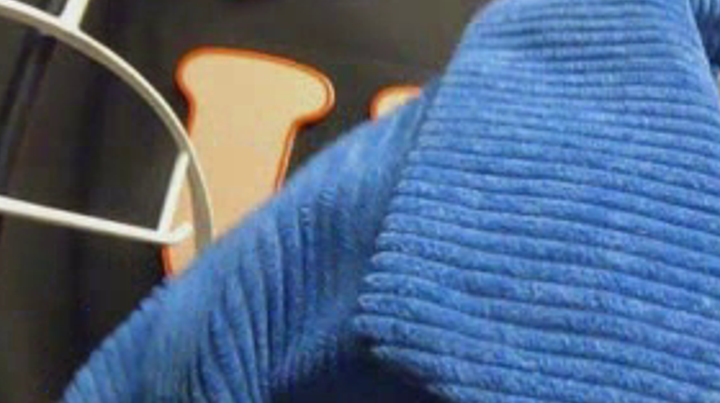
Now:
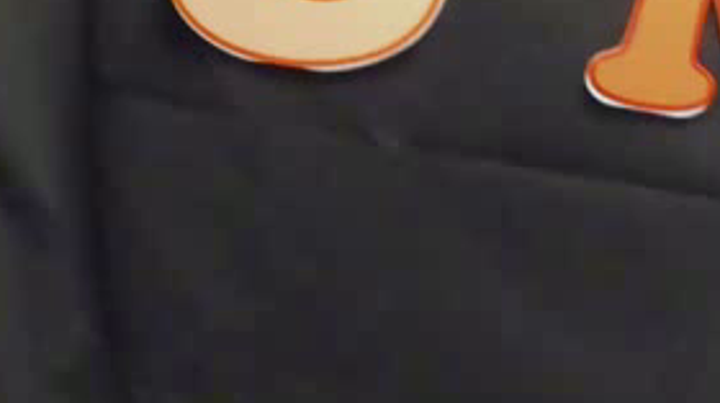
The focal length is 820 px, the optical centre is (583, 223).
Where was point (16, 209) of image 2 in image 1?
out of view
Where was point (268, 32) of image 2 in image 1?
hidden
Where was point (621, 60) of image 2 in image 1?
hidden
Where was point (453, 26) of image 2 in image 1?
hidden
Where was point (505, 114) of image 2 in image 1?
hidden
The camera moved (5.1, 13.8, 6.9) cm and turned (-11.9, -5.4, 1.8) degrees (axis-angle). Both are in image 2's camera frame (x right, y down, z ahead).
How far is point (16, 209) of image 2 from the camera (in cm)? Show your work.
Match in image 1: out of view, so can't triangulate
Depth by eye ≈ 70.6 cm
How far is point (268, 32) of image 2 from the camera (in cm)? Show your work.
Match in image 1: hidden, so can't triangulate
Depth by eye ≈ 68.4 cm
